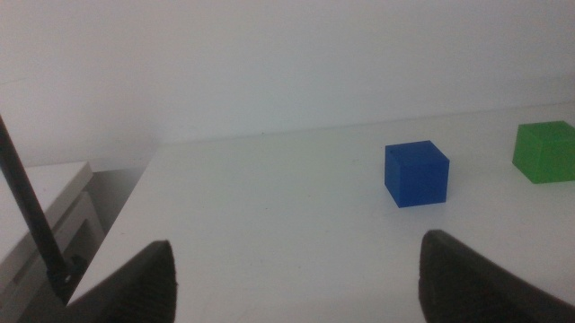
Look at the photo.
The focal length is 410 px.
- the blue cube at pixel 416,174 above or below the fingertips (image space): above
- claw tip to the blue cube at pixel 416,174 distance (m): 0.328
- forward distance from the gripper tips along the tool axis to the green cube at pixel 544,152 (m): 0.312
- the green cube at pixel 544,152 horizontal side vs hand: right
